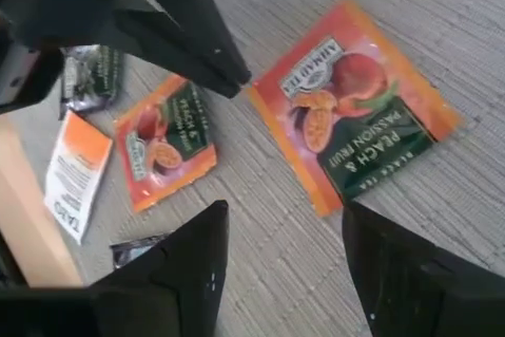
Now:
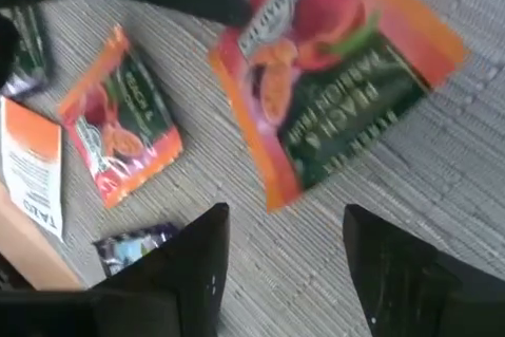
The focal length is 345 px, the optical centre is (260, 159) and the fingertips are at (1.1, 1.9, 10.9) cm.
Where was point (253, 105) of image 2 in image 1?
[295, 136]
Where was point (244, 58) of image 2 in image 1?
[286, 99]
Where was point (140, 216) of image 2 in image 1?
[161, 223]
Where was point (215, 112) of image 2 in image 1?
[248, 137]
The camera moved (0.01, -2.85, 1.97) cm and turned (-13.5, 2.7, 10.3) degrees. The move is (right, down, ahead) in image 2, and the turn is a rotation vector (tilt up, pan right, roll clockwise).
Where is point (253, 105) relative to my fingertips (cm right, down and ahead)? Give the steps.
Match in image 1: (295, 136)
Lens distortion: small
Without the rotation = (295, 136) rotated by (13.5, -2.7, -10.3) degrees = (268, 47)
Parallax in y = 47 - 105 = -58 px
Pixels from centre = 47 - 159 = -112 px
Depth = (focal length * move down - pixels from centre * move ahead) / parallax = (345 * (-2.85) - (-112) * 1.97) / (-58) = (-983.25 - (-220.64)) / (-58) = -762.61 / (-58) = 13.1 cm
Right of the camera = (x - centre x) * depth / focal length = (253 - 260) * 13.1 / 345 = -0.3 cm
Down from the camera = (y - centre y) * depth / focal length = (105 - 159) * 13.1 / 345 = -2.1 cm
From the fingertips = (right, down, depth) - fingertips = (-0.3, -2.1, 13.1) - (1.1, 1.9, 10.9) = (-1.4, -4.0, 2.2) cm
If I closed now, would that point be between the fingertips? no
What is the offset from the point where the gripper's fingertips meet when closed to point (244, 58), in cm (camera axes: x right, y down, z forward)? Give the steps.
Match in image 1: (286, 99)
Lens distortion: small
Without the rotation = (286, 99) rotated by (13.5, -2.7, -10.3) degrees = (251, 8)
Parallax in y = 8 - 58 = -50 px
Pixels from centre = 8 - 159 = -151 px
Depth = (focal length * move down - pixels from centre * move ahead) / parallax = (345 * (-2.85) - (-151) * 1.97) / (-50) = (-983.25 - (-297.47)) / (-50) = -685.78 / (-50) = 13.7 cm
Right of the camera = (x - centre x) * depth / focal length = (244 - 260) * 13.7 / 345 = -0.6 cm
Down from the camera = (y - centre y) * depth / focal length = (58 - 159) * 13.7 / 345 = -4.0 cm
From the fingertips = (right, down, depth) - fingertips = (-0.6, -4.0, 13.7) - (1.1, 1.9, 10.9) = (-1.7, -5.9, 2.8) cm
If I closed now, would that point be between the fingertips? no
